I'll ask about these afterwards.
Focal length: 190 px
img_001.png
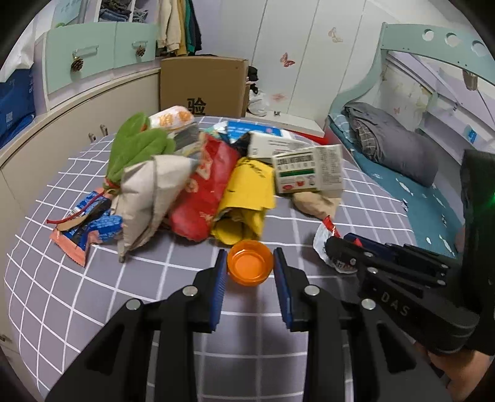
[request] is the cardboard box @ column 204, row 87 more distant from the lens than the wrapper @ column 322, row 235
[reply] Yes
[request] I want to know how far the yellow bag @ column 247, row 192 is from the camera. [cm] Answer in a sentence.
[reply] The camera's distance to the yellow bag @ column 247, row 192 comes out to 15.4 cm.
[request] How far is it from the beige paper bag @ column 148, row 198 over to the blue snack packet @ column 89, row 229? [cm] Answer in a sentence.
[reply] Measured in 3D, the distance from the beige paper bag @ column 148, row 198 to the blue snack packet @ column 89, row 229 is 8.3 cm.
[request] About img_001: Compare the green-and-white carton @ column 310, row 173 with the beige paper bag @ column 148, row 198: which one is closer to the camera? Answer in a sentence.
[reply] Of the green-and-white carton @ column 310, row 173 and the beige paper bag @ column 148, row 198, the camera is closer to the beige paper bag.
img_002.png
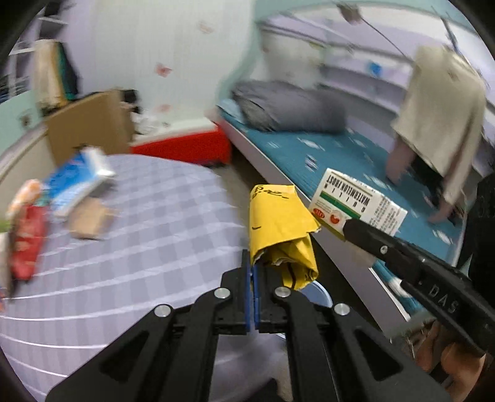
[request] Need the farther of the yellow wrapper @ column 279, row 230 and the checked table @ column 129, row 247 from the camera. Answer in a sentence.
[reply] Of the yellow wrapper @ column 279, row 230 and the checked table @ column 129, row 247, the camera is farther from the checked table.
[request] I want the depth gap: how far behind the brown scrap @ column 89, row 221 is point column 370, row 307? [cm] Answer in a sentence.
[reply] The depth of point column 370, row 307 minus the depth of the brown scrap @ column 89, row 221 comes out to 32.9 cm.
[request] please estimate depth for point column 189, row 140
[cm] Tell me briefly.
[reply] Point column 189, row 140 is at a depth of 132.1 cm.
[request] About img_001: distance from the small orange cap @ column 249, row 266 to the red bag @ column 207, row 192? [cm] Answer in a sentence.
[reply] Taking depth into account, the small orange cap @ column 249, row 266 and the red bag @ column 207, row 192 are 9.0 cm apart.
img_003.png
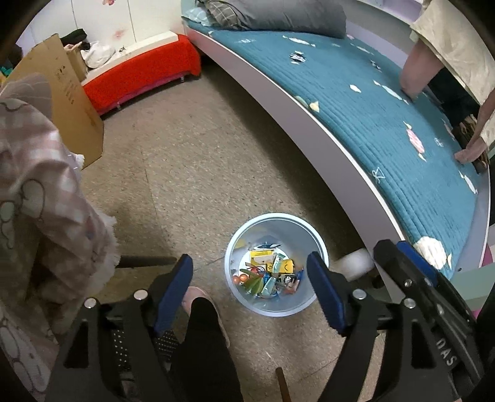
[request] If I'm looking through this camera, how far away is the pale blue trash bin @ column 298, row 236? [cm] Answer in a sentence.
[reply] The distance from the camera to the pale blue trash bin @ column 298, row 236 is 50.6 cm.
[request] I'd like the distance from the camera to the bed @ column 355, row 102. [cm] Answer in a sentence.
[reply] The bed @ column 355, row 102 appears at a camera distance of 41.8 cm.
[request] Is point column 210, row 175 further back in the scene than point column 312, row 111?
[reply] Yes
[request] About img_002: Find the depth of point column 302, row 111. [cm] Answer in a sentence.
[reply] Point column 302, row 111 lies at roughly 118.1 cm from the camera.
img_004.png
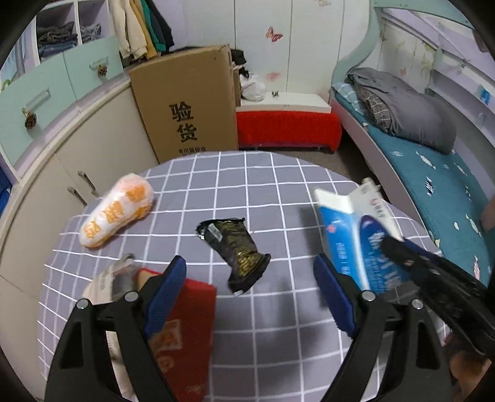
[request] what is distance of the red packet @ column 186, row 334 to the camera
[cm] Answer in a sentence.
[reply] The image puts the red packet @ column 186, row 334 at a depth of 11.4 cm.
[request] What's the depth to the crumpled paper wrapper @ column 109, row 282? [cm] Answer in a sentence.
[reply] The depth of the crumpled paper wrapper @ column 109, row 282 is 12.3 cm.
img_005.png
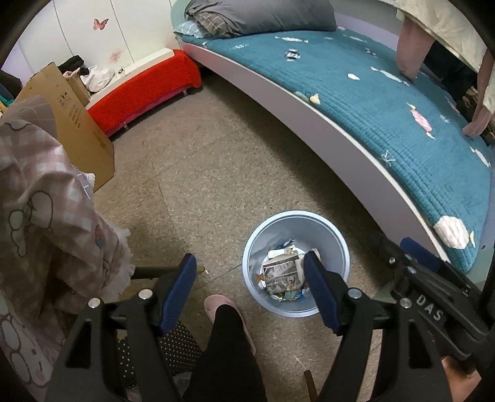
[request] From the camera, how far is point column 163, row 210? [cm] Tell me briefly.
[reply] Point column 163, row 210 is at a depth of 78.4 cm.
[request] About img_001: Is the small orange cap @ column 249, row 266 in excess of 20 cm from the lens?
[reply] No
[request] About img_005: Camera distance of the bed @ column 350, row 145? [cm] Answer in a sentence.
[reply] Relative to the camera, the bed @ column 350, row 145 sits at a depth of 36.1 cm.
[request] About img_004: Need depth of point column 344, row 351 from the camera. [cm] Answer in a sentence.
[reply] From where the picture was taken, point column 344, row 351 is about 11.6 cm away.
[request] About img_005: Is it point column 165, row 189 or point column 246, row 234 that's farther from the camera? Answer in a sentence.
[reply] Looking at point column 165, row 189 and point column 246, row 234, the one further back is point column 165, row 189.
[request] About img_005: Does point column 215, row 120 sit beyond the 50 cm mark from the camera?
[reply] Yes
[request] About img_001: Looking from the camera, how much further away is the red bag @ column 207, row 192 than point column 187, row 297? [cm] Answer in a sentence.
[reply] Behind point column 187, row 297, at a greater camera distance, sits the red bag @ column 207, row 192, by 10.7 cm.
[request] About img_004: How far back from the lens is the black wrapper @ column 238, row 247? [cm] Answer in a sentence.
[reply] Measured from the camera, the black wrapper @ column 238, row 247 is 16.4 cm away.
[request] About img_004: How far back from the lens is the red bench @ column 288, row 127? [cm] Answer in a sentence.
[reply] The distance from the camera to the red bench @ column 288, row 127 is 120.7 cm.
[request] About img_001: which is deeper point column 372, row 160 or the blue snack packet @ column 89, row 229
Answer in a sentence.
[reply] Of point column 372, row 160 and the blue snack packet @ column 89, row 229, the one farther from the camera is point column 372, row 160.
